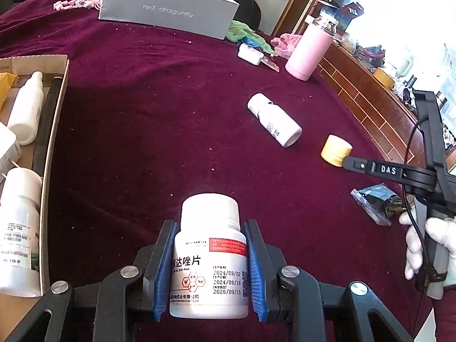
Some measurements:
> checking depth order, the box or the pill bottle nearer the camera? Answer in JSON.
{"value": "pill bottle"}
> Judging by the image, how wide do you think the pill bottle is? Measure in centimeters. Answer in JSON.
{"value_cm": 3.0}
